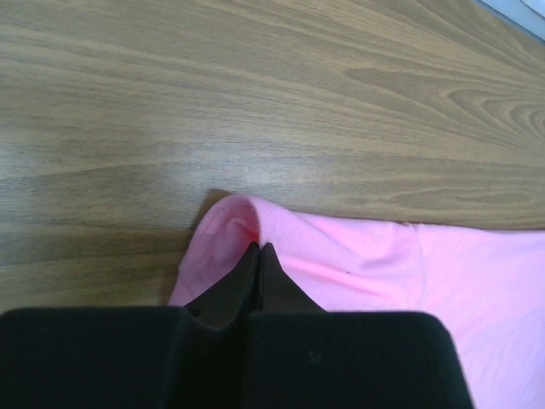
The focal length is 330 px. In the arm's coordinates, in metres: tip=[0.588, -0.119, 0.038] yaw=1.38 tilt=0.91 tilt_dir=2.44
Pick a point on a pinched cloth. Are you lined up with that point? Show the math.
Pinched cloth: pixel (226, 234)
Where the gripper would land, going straight down: (247, 239)
Offset right in the image ≈ -0.011 m
Offset up in the image ≈ 0.003 m
Image right, in the arm's axes = (cos(yaw), sin(yaw)) = (cos(1.38), sin(1.38)) = (0.190, 0.982)
Image up, in the arm's axes = (-sin(yaw), cos(yaw)) = (-0.982, 0.190)
Move = offset right * image right + offset up * image up = -0.011 * (0.190, 0.982) + 0.003 * (-0.982, 0.190) = (-0.005, -0.010) m
New position = tip + move = (0.588, -0.119) + (-0.005, -0.010) = (0.583, -0.129) m
Distance to move = sqrt((-0.005)^2 + (-0.010)^2) = 0.011 m
Lined up (within 0.02 m)? 0.011 < 0.02, so yes
